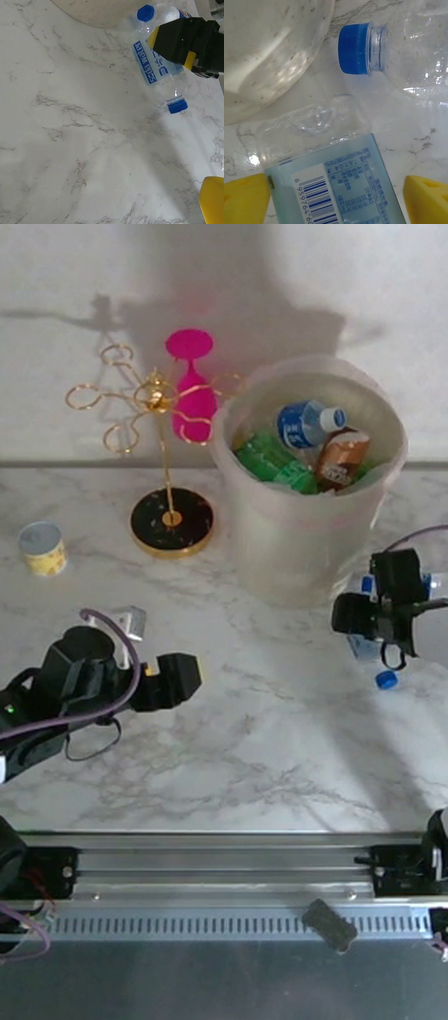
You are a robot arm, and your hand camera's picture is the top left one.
Q1. How far must I translate sideways so my jaws align with the blue-labelled plastic bottle at (150, 68)? In m, please.
A1. 0.096 right

